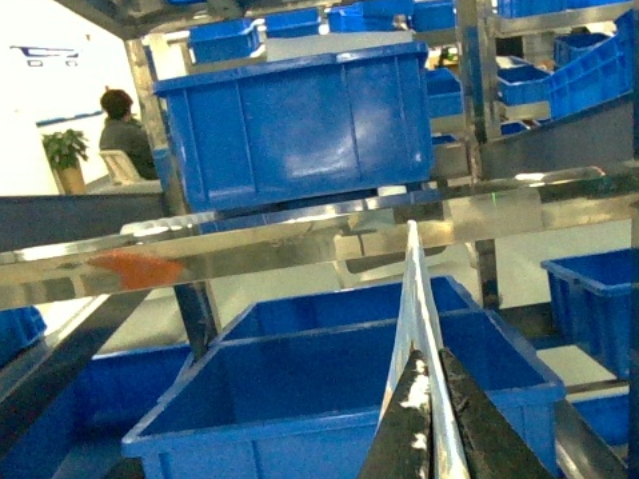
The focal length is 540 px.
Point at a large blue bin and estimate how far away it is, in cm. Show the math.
Pixel: (319, 124)
Edges: (174, 147), (427, 109)
Size in the image = sqrt((427 - 174)^2 + (147 - 109)^2) = 256 px
True size: about 32.3 cm
Depth = focal length * true size / size in the image = 540 * 32.3 / 256 = 68.1 cm
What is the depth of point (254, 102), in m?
0.67
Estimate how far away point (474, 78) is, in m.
1.03
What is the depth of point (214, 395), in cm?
80.3
